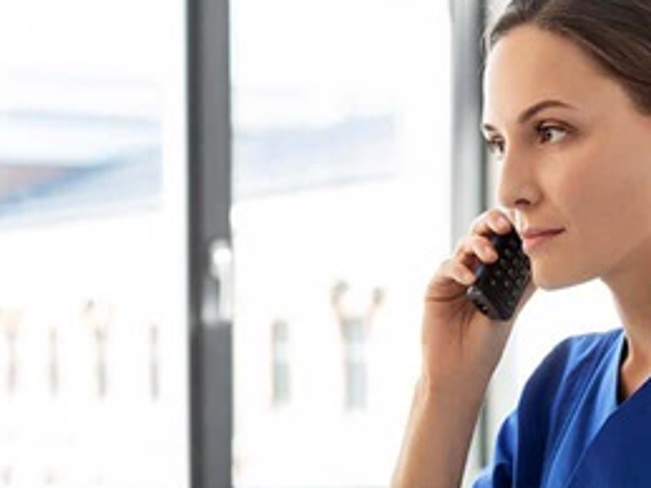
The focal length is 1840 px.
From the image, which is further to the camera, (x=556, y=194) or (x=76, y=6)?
(x=76, y=6)

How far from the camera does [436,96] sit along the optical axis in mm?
3588

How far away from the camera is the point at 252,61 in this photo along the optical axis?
11.2 ft

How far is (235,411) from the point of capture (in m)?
3.34

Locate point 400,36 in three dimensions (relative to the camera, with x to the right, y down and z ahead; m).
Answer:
(0.15, -0.40, 3.58)

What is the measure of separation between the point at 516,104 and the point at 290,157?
1.91m

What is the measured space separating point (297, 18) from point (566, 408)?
6.22ft

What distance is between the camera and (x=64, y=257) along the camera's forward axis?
126 inches

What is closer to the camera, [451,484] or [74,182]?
[451,484]

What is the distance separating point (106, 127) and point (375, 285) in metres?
0.61

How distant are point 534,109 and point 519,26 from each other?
0.10 metres

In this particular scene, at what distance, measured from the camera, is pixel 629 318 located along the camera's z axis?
5.24ft

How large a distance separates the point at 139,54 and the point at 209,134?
0.19 meters

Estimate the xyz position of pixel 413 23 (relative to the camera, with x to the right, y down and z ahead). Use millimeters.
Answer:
(170, -421, 3582)

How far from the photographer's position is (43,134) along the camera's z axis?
3212 millimetres

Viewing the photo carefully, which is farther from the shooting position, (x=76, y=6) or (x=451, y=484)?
(x=76, y=6)

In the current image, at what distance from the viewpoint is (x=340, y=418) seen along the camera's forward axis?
346 cm

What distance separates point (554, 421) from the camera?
1.67m

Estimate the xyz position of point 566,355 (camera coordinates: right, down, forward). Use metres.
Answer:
(0.23, 0.10, 1.72)

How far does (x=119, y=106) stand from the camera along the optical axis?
10.8ft

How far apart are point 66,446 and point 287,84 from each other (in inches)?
30.9
